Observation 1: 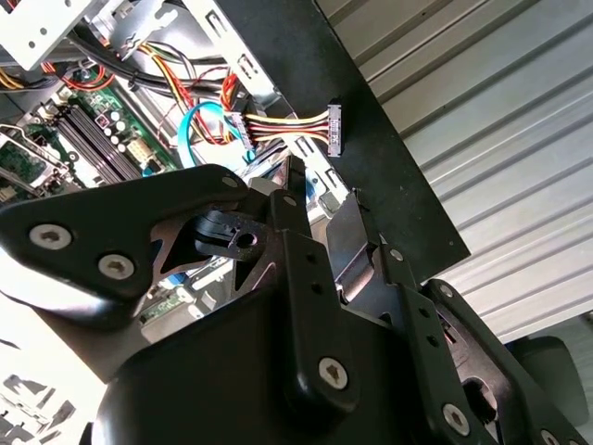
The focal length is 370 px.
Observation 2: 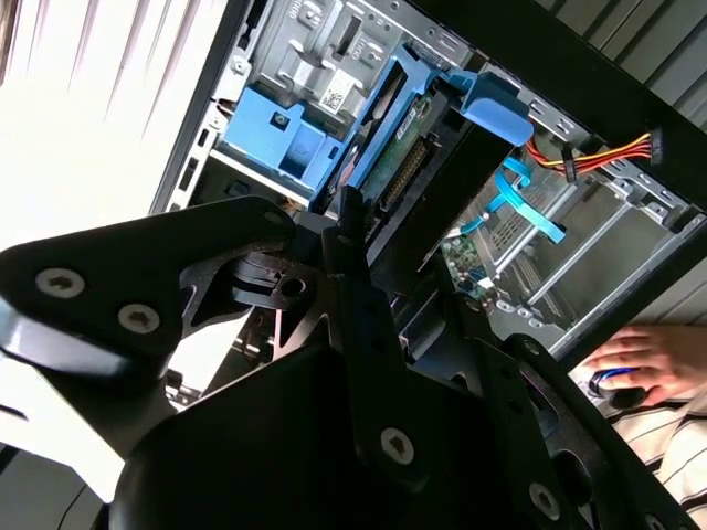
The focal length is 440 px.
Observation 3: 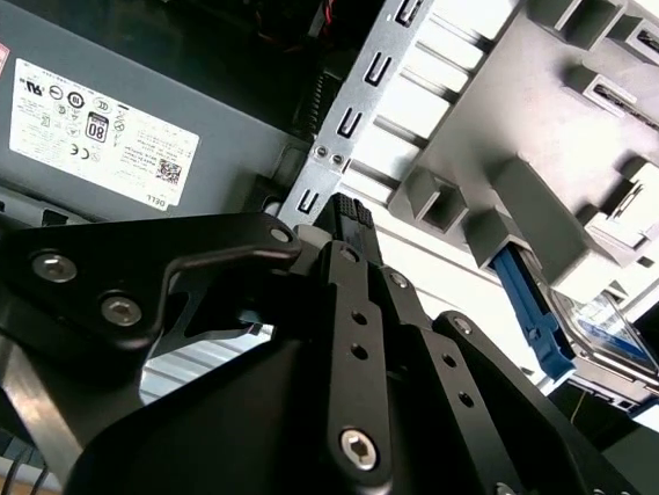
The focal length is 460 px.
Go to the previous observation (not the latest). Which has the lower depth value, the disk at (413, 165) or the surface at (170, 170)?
disk at (413, 165)
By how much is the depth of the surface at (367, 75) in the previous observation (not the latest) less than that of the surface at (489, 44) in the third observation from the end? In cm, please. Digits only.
4.2
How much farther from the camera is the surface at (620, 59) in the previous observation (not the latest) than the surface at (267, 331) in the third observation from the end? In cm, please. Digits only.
32.9
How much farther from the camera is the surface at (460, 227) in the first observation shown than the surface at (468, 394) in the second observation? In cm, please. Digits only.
29.6
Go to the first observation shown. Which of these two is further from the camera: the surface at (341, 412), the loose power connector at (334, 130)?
loose power connector at (334, 130)
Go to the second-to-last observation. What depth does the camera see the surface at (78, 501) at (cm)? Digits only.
125.3
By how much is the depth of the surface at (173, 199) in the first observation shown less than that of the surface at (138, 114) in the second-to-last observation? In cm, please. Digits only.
35.3
